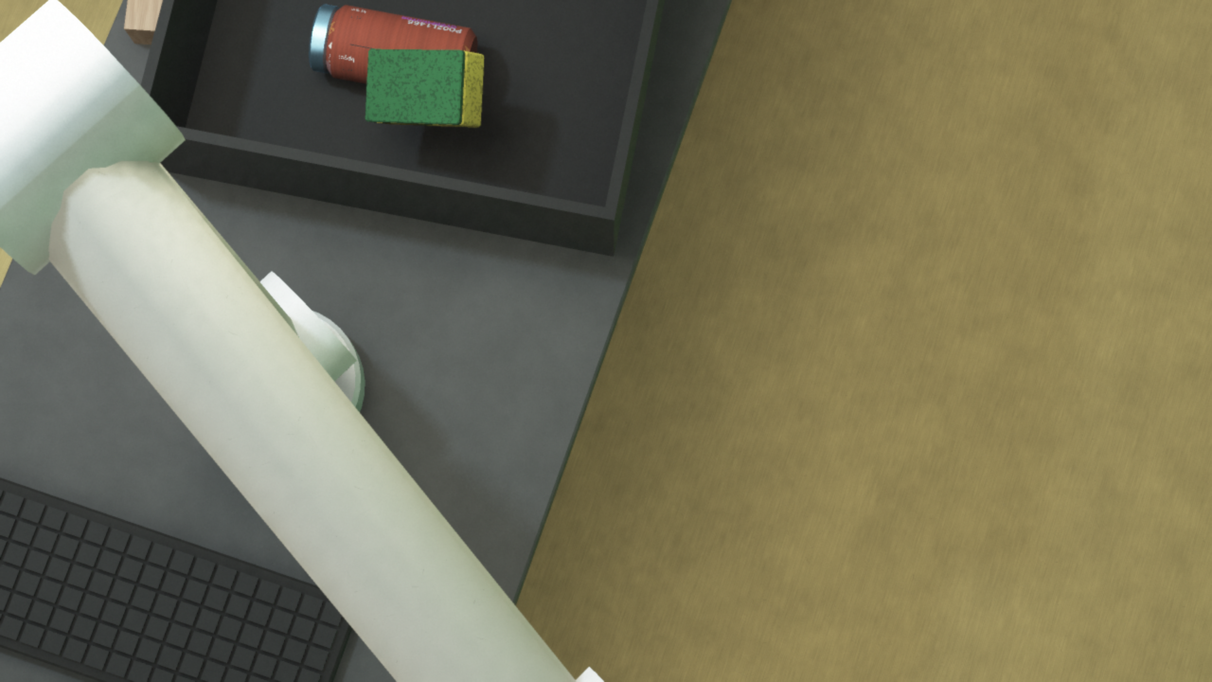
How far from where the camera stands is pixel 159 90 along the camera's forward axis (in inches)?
59.18

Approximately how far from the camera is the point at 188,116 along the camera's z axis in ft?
5.245

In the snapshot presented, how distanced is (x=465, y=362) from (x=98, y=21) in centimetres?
101.4

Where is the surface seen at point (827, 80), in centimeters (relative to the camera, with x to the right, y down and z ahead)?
(27.9, -33.0, 229.9)

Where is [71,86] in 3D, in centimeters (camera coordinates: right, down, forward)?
(-26.8, -12.8, 91.3)

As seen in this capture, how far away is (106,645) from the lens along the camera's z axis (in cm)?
149.4

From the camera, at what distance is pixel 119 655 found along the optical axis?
58.76 inches

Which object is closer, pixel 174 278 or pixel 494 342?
pixel 174 278

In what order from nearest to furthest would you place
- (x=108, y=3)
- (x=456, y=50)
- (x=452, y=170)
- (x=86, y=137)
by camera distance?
(x=86, y=137) → (x=456, y=50) → (x=452, y=170) → (x=108, y=3)

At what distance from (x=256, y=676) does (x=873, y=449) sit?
951 mm

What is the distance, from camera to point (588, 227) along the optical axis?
1.498 m

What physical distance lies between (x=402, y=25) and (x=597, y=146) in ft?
0.649

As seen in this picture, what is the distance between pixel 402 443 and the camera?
1.544 m

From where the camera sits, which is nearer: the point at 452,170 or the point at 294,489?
the point at 294,489

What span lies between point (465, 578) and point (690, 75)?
742 mm

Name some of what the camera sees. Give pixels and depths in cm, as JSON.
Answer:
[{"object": "sponge", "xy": [424, 87], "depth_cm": 149.1}]

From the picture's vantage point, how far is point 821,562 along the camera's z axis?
2179 millimetres

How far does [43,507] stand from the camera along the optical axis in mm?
1517
